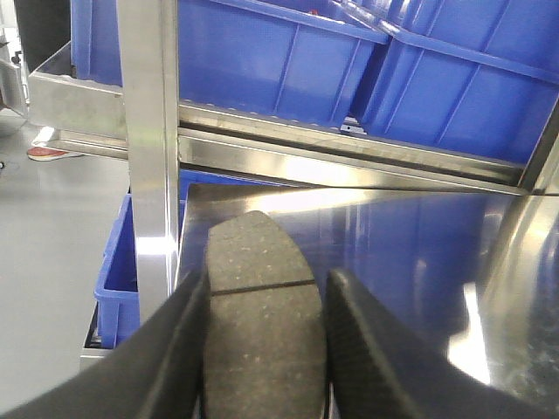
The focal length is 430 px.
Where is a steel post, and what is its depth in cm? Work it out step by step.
Location: (148, 131)
Edges: (128, 162), (178, 161)
Apparent size = √((178 - 128)² + (162 - 161)²) = 50 px
Real size ≈ 6.4 cm
Depth = focal length · real size / apparent size = 430 · 6.4 / 50 = 55.0 cm
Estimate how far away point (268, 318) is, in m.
0.10
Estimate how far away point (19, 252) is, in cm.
163.1
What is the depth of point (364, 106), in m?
0.74
